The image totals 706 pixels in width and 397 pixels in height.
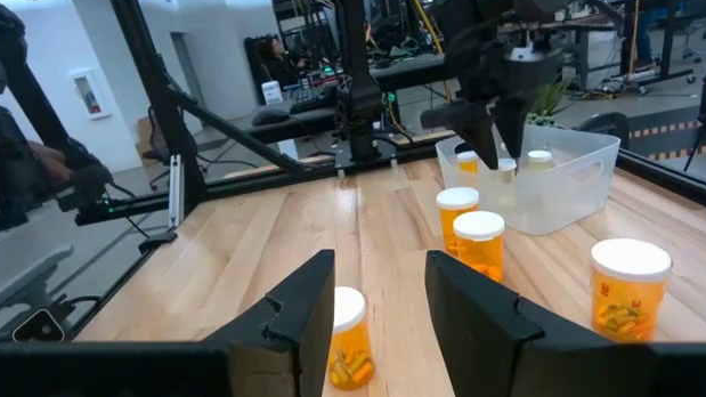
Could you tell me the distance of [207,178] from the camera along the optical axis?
82.8 cm

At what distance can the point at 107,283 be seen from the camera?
0.530 meters

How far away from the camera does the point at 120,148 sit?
423.0 centimetres

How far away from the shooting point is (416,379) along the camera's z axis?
0.279 meters

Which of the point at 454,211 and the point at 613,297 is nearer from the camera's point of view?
the point at 613,297

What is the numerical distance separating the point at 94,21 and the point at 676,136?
17.495 ft

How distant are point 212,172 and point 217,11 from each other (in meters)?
4.195

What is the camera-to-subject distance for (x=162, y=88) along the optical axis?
68.7 cm

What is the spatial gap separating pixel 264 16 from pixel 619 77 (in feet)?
12.517

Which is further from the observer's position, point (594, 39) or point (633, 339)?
point (594, 39)

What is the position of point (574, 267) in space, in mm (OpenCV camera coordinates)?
(216, 67, 359)

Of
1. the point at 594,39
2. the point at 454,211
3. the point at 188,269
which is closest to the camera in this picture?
the point at 454,211

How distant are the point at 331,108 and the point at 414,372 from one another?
87.7 centimetres

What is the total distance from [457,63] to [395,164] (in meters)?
0.321

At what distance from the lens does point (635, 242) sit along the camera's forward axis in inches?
10.63

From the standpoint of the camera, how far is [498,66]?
15.95 inches

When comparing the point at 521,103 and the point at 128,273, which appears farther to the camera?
the point at 128,273

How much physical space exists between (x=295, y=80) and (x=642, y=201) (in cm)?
385.3

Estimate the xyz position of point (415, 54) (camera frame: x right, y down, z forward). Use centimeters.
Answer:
(25.3, -58.3, 149.3)

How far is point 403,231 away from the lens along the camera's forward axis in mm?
492

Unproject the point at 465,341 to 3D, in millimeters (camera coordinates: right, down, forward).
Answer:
(24, 31, 79)

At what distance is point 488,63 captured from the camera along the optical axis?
40.9cm

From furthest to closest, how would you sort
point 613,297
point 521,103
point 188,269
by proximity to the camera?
point 188,269, point 521,103, point 613,297
